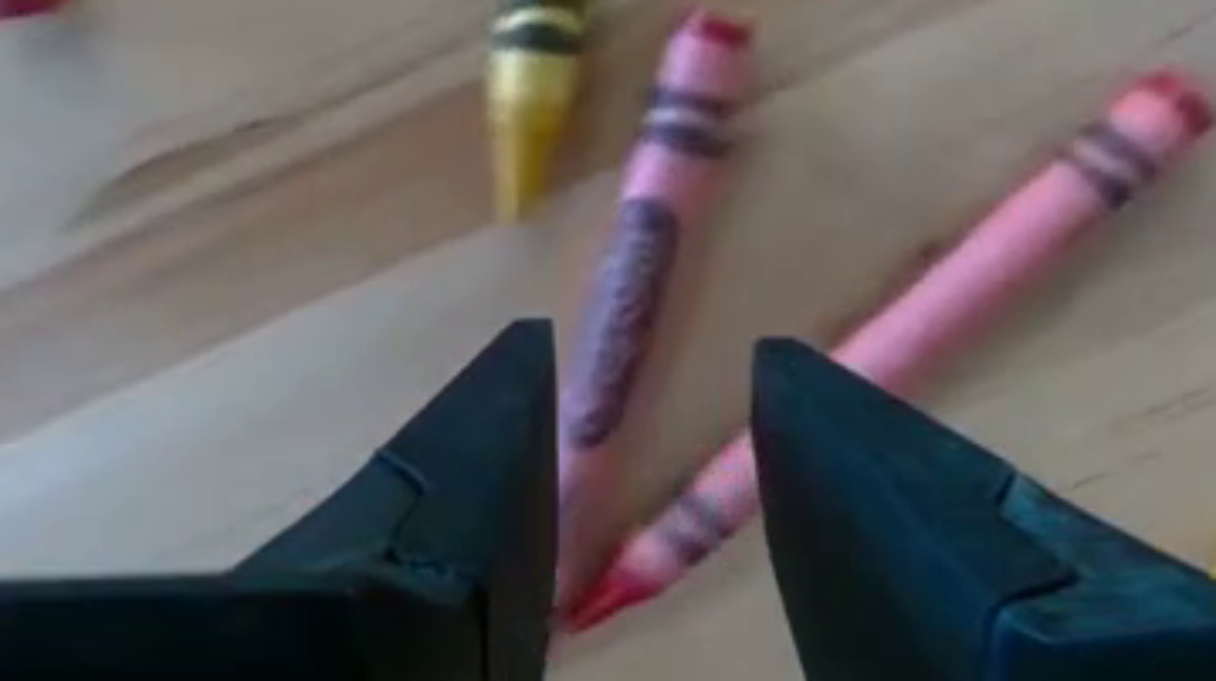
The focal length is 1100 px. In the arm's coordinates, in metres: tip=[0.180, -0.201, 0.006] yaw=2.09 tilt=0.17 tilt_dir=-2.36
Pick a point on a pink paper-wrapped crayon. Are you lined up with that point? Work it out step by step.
Pink paper-wrapped crayon: at (682, 140)
Where the gripper would land: (677, 321)
Offset right in the picture ≈ 0.001 m
Offset up in the picture ≈ 0.021 m
Picture right, in the arm's axes = (cos(yaw), sin(yaw)) = (cos(2.09), sin(2.09)) = (-0.496, 0.868)
Picture up, in the arm's axes = (-sin(yaw), cos(yaw)) = (-0.868, -0.496)
Move = offset right × picture right + offset up × picture up = 0.001 × (-0.496, 0.868) + 0.021 × (-0.868, -0.496) = (-0.019, -0.010) m
Target = tip + move = (0.180, -0.201) + (-0.019, -0.010) = (0.161, -0.211) m
Length of the move = √((-0.019)² + (-0.010)²) = 0.021 m
Lined up (within 0.02 m)? 0.021 ≥ 0.02, so no
